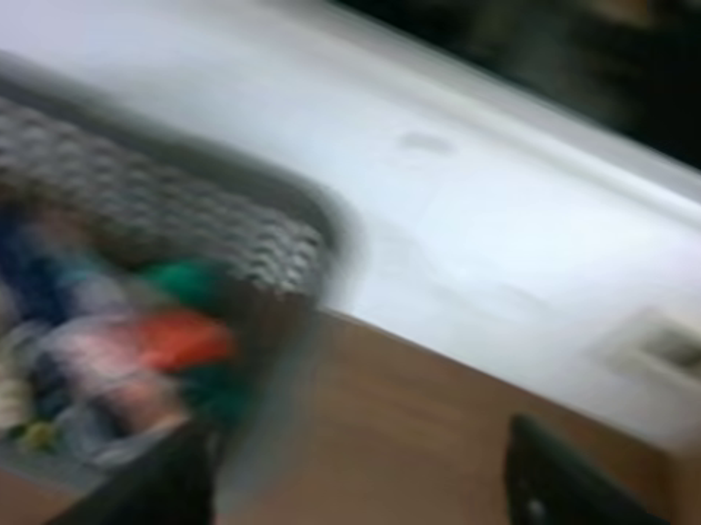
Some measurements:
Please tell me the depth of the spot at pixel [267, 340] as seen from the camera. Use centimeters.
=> Depth: 58.4 centimeters.
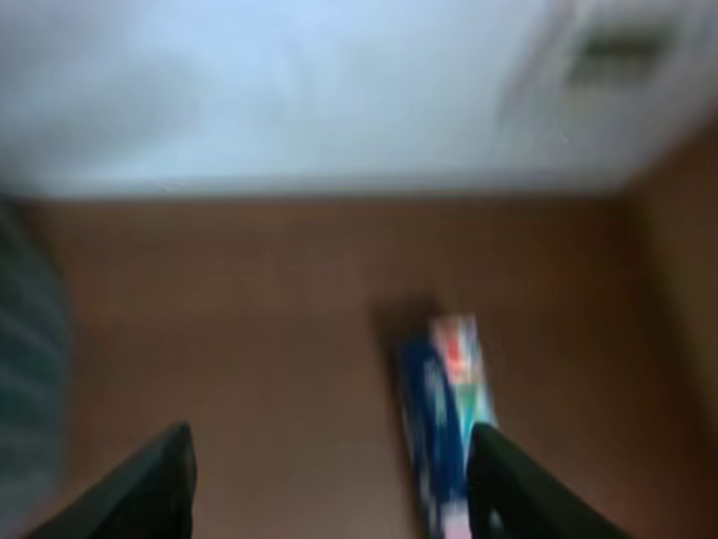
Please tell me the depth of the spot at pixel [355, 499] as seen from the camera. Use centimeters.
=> Depth: 43.4 centimeters.
